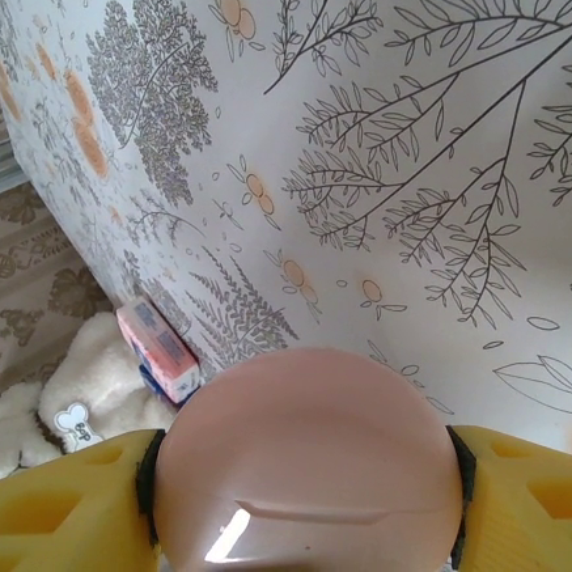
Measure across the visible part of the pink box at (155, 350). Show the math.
Actual size ≈ 3.1 cm
Endpoints: (142, 360), (176, 335)
Size in pixels = √((176 − 142)² + (360 − 335)²) = 42 px
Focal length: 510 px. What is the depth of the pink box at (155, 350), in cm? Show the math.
Depth = focal length × actual size ÷ size in pixels = 510 × 3.1 ÷ 42 = 37.6 cm
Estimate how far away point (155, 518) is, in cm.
8.1
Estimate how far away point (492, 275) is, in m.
0.122
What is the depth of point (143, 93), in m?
0.221
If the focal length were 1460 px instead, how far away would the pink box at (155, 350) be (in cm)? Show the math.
Depth = focal length × actual size ÷ size in pixels = 1460 × 3.1 ÷ 42 = 107.8 cm
